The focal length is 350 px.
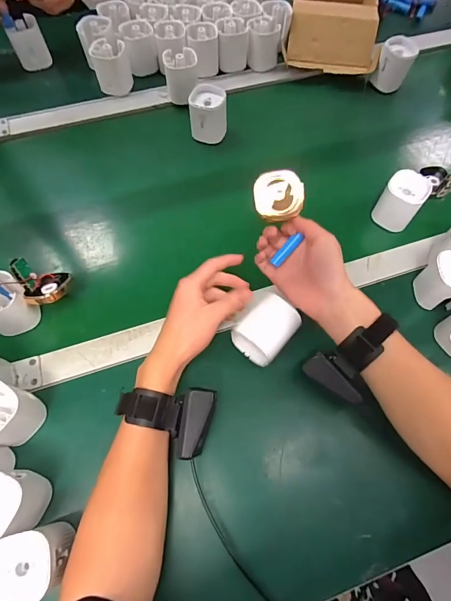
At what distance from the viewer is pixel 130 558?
284 millimetres

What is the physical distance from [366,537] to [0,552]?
343 mm

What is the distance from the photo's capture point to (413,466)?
35.5cm

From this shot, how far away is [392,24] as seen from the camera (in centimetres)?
81.5

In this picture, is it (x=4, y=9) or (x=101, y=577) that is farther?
(x=4, y=9)

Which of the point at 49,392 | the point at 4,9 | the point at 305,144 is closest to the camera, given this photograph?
the point at 49,392

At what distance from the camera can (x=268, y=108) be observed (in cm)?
87.7

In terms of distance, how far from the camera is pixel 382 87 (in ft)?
2.207

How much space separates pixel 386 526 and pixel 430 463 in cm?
7.9

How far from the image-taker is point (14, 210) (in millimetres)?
621

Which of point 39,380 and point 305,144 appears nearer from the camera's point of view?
point 39,380

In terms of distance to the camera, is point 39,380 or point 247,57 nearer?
point 39,380

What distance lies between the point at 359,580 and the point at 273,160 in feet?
2.905

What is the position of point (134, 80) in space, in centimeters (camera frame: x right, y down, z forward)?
(-16.9, -41.0, 68.1)

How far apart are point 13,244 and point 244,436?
0.495m

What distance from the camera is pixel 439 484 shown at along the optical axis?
0.343 m

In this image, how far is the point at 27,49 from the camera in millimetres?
667

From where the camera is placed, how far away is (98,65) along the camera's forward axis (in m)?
0.618

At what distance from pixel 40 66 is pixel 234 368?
2.280ft

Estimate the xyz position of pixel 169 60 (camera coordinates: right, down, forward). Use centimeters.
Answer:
(-9.2, -40.2, 61.1)

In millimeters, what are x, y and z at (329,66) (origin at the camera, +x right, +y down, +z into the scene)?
(199, -442, 678)

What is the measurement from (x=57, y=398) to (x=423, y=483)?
0.411 m

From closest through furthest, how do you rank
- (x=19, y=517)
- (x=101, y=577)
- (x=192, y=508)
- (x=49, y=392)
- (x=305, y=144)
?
1. (x=101, y=577)
2. (x=19, y=517)
3. (x=192, y=508)
4. (x=49, y=392)
5. (x=305, y=144)
